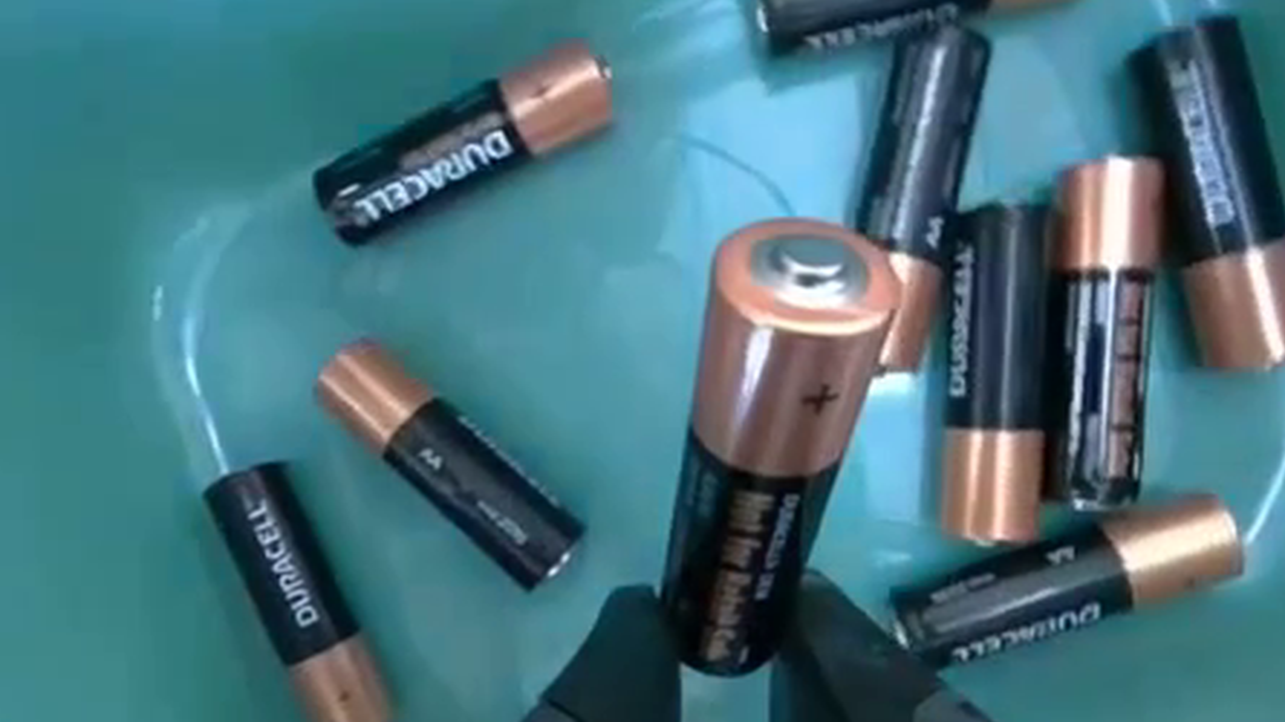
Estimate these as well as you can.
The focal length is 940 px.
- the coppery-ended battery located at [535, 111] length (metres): 0.049
